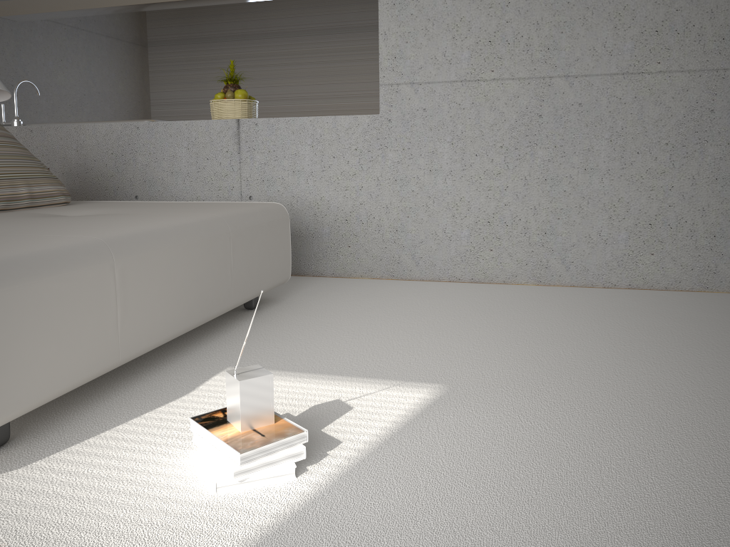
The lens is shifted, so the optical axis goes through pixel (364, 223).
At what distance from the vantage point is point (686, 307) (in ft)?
10.1

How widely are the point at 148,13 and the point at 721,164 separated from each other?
25.2ft

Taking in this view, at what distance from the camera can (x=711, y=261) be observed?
11.2 ft

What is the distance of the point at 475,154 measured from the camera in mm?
3684

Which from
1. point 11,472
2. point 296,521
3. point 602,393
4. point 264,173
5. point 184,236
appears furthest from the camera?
point 264,173

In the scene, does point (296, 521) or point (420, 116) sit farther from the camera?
point (420, 116)

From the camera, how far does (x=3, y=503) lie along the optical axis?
4.61 ft

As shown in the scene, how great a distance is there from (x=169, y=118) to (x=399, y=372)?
743 cm

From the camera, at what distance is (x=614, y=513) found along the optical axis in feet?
4.38

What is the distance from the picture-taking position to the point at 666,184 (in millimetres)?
3430

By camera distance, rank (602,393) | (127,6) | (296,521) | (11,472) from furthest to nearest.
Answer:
(127,6)
(602,393)
(11,472)
(296,521)

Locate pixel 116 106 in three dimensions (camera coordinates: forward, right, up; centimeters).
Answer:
(813, -320, 151)

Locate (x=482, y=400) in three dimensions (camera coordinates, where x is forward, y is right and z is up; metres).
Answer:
(1.96, 0.36, -0.55)

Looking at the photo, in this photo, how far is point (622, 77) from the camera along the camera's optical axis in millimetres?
3432

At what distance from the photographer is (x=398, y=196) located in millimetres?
3835

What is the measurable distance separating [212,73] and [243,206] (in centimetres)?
590

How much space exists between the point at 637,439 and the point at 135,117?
809 cm

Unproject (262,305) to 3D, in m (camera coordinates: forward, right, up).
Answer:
(3.26, -0.53, -0.43)

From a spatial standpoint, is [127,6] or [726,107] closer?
[726,107]

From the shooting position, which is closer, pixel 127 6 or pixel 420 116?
pixel 420 116

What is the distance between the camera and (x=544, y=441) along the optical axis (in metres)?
1.67

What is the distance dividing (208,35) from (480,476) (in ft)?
26.3

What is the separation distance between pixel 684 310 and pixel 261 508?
2418 millimetres
